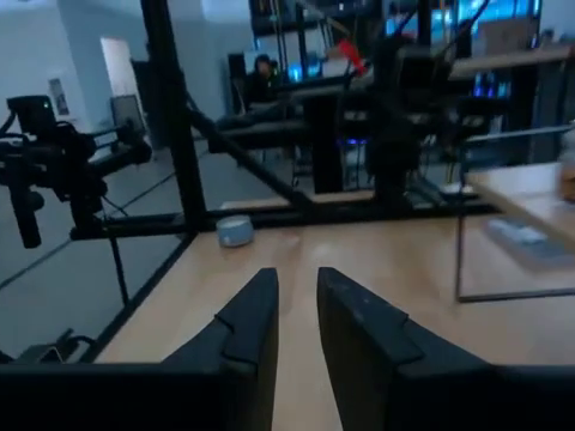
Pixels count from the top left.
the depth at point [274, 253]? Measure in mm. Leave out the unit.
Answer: 624
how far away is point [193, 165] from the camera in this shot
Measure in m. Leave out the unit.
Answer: 0.698
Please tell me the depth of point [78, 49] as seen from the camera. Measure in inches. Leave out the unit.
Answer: 145.9
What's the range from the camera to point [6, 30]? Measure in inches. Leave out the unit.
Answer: 131.5
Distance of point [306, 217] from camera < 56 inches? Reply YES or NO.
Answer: YES
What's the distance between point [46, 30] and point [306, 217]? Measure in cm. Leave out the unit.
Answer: 398.3
